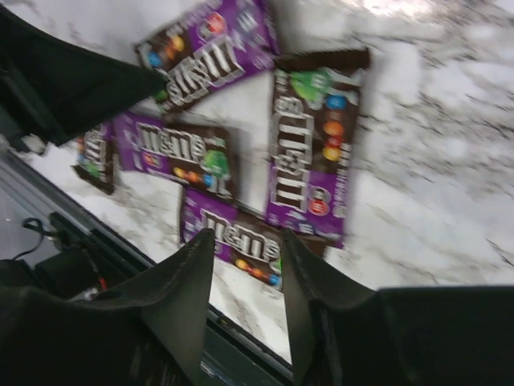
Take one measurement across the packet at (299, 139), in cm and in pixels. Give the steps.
True size ≈ 4.9 cm
Edge pixels: (270, 135), (351, 148)
Apparent size = √((351 − 270)² + (148 − 135)²) = 82 px
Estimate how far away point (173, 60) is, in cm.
22.4
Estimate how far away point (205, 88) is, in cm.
22.0
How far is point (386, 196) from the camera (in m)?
0.189
